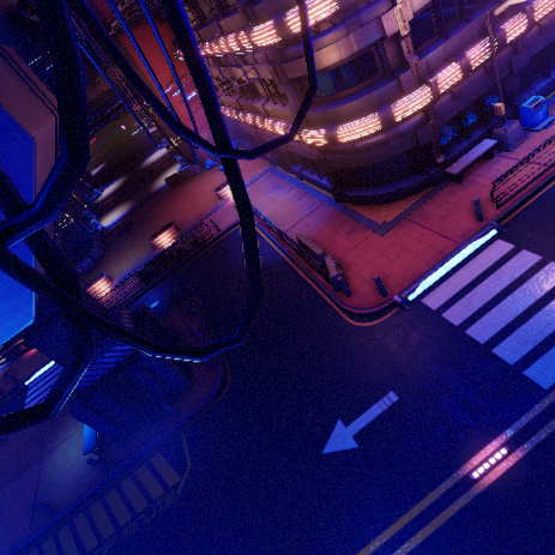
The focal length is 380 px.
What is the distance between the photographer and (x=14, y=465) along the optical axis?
1931 cm

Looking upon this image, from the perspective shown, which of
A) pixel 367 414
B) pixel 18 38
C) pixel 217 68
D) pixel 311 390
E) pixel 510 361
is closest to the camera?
pixel 510 361

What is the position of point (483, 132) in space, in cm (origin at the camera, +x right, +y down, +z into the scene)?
(975, -687, 1797)

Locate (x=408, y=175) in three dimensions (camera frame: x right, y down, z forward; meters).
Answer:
(6.26, -4.89, 18.25)

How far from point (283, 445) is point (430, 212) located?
450 inches

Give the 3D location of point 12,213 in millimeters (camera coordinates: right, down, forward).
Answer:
(-1098, -264, 1586)

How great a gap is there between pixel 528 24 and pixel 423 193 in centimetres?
758

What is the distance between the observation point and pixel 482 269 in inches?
544

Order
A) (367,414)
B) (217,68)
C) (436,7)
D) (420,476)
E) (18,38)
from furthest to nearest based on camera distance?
(18,38) → (217,68) → (436,7) → (367,414) → (420,476)

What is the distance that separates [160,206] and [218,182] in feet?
23.1

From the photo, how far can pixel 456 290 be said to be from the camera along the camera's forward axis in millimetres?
13747

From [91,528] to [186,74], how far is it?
32774mm

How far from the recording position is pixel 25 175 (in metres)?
9.13

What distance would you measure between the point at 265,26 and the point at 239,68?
7088 mm

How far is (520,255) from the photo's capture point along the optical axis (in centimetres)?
1340

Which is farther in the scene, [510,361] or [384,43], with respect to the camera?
[384,43]

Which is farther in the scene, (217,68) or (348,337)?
(217,68)

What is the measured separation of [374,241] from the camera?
17.5m

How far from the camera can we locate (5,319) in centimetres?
1043

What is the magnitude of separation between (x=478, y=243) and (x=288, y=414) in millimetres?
9538

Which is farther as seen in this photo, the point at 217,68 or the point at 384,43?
the point at 217,68

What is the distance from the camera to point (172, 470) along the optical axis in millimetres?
14558

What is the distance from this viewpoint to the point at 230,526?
11978 millimetres
